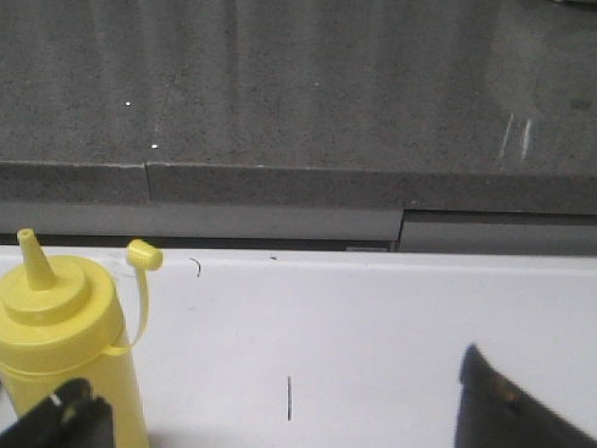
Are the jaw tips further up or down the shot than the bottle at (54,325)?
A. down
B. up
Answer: A. down
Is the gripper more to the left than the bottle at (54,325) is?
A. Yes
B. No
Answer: B. No
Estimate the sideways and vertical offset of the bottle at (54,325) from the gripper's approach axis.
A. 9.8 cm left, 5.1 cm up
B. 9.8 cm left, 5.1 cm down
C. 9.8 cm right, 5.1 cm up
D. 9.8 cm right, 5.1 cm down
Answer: B. 9.8 cm left, 5.1 cm down
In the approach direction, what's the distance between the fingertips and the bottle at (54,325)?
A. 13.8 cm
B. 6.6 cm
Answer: A. 13.8 cm
